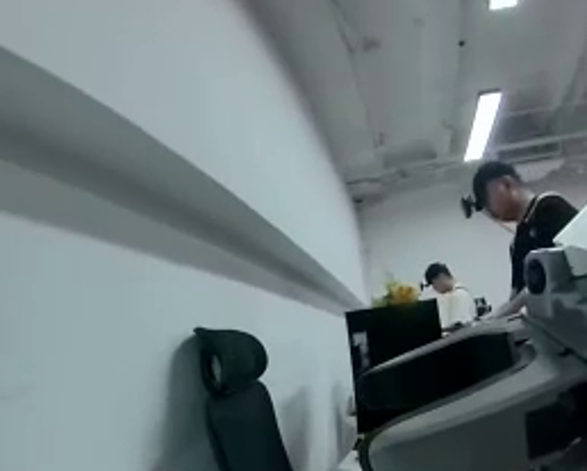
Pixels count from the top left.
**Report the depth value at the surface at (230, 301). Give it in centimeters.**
111.1

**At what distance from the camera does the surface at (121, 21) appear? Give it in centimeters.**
59.4

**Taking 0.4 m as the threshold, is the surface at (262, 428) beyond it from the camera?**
yes

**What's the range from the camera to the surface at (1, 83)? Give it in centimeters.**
35.7

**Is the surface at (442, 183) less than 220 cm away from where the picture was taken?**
no

